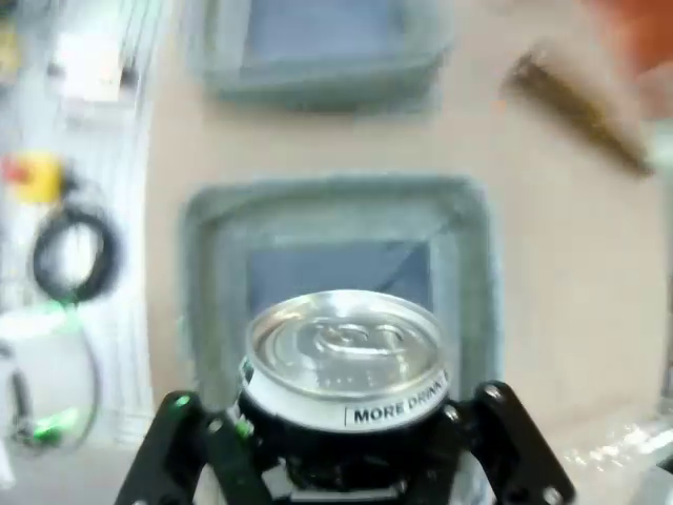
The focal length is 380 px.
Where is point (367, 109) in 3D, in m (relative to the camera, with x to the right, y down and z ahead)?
(0.029, -0.145, 0.341)

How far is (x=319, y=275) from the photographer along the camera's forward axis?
1.070 ft

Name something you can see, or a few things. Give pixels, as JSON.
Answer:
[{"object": "dark can", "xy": [343, 346]}]

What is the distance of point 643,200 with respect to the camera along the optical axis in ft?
1.13

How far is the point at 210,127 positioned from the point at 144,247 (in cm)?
13.2

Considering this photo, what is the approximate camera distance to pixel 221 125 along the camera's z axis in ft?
1.11

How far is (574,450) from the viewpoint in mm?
330

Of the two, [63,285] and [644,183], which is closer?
[644,183]

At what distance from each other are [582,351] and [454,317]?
0.16 metres

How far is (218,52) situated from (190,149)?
0.11 meters

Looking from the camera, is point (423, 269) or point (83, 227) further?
point (83, 227)

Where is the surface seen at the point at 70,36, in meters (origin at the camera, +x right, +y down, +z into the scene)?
(-0.497, -0.422, 0.488)

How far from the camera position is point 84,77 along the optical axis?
0.41 m

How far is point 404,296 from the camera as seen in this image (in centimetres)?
32.6

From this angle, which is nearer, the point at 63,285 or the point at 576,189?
the point at 576,189

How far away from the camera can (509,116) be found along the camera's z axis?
34.6 centimetres

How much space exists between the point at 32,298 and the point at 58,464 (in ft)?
0.99

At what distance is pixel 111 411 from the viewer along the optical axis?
452 millimetres
